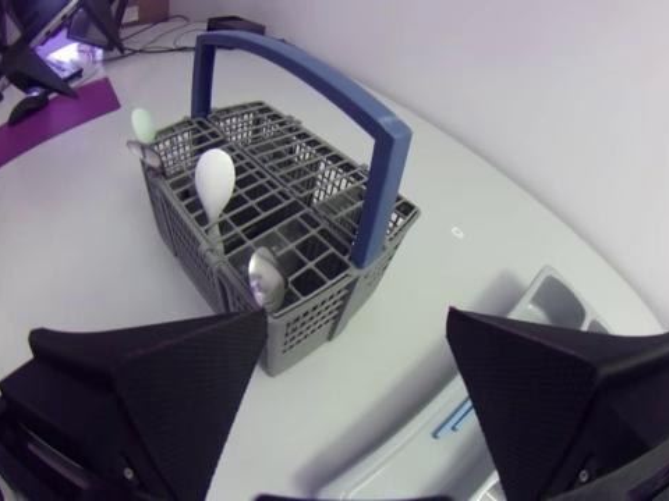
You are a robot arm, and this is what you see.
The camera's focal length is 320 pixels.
### what is distance of pixel column 423, row 167 to the camera
Give it in inches. Leave out the unit.
20.2

### I need the actual distance from pixel column 540, row 267 to pixel column 259, row 196, not the on-screen one. Give it in inches. Leave out the unit.
16.3

### From pixel column 317, row 464, how far is pixel column 119, row 80 in inches? Leave out the unit.
33.5

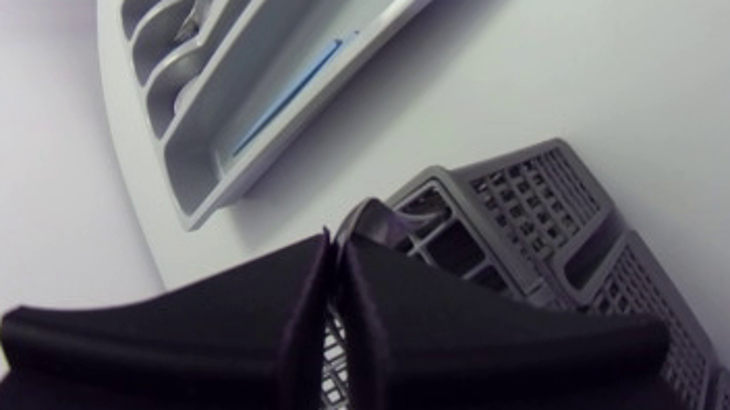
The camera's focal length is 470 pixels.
### what is distance of pixel column 25, row 129 to the camera
Give it in inches. Leave out the unit.
24.8

### I need the actual distance from pixel column 337, row 116 to pixel column 457, row 162, not the on-screen one. Give it in inches. Leave out the unit.
4.1

### From pixel column 293, row 137, how far is pixel column 25, row 129 in inches? Leave out the unit.
22.7

